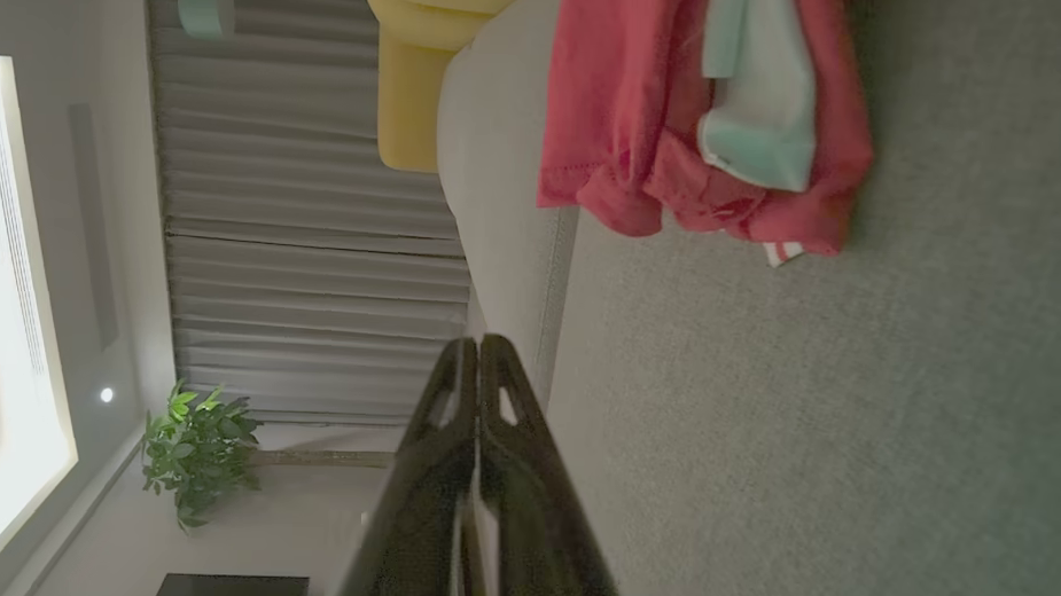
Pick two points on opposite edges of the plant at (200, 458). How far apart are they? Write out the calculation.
Real span ~ 72.3 cm
Endpoints: (199, 525), (201, 402)
Span in pixels = sqrt((201 - 199)**2 + (525 - 402)**2) = 123 px
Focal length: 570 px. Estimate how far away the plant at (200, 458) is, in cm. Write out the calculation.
Depth = focal length * real span / span in pixels = 570 * 72.3 / 123 = 335.0 cm
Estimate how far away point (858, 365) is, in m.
0.142
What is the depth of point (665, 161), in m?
0.157
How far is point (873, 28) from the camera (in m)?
0.142
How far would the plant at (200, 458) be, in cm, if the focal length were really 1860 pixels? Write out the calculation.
Depth = focal length * real span / span in pixels = 1860 * 72.3 / 123 = 1093.3 cm
